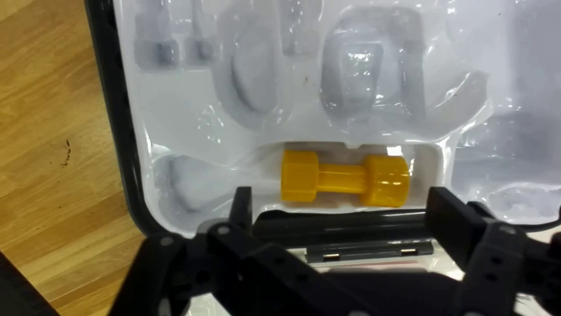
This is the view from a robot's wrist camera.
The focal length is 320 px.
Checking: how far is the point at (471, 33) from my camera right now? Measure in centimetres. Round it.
~19 cm.
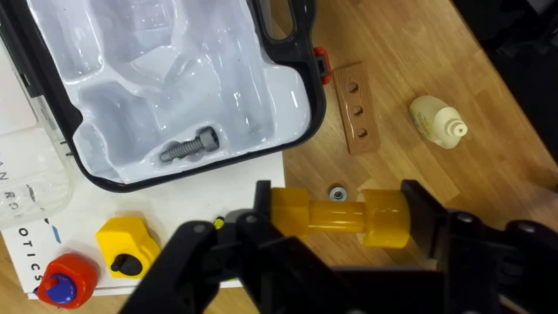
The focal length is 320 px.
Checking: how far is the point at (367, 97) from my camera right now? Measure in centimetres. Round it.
~42 cm.
